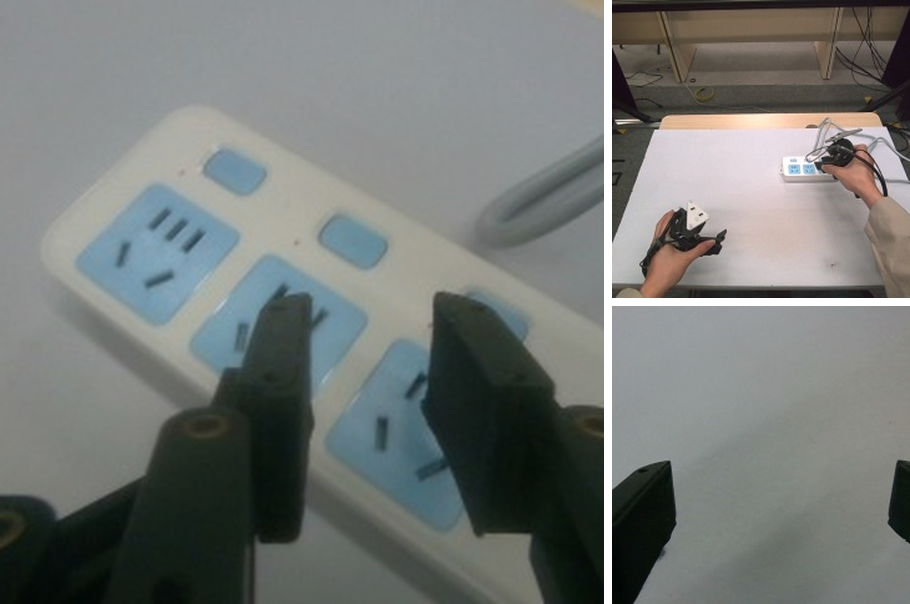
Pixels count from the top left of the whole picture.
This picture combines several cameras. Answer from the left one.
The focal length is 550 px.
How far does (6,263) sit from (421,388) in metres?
0.14

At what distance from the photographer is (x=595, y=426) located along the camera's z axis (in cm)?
6.9

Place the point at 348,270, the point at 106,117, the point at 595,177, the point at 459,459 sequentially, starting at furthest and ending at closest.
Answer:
the point at 106,117, the point at 595,177, the point at 348,270, the point at 459,459

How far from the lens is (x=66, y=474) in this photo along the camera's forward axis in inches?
6.23

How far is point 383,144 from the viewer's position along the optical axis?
7.84 inches

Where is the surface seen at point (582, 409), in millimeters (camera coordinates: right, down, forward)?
(37, 14, 71)

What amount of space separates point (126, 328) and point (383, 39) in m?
0.16

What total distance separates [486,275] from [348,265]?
1.44 inches

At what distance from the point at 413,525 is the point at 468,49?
0.606 ft

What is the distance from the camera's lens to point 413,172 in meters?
0.19

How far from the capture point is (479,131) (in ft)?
0.65

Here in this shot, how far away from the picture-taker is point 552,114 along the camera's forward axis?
200 mm

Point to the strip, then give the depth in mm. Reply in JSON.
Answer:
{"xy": [169, 237], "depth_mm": 153}

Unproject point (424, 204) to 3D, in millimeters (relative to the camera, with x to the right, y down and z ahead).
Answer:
(42, -33, 188)

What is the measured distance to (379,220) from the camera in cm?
15.1

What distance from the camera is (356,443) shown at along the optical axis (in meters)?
0.13

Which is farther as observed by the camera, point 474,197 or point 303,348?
point 474,197

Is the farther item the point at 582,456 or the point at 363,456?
the point at 363,456
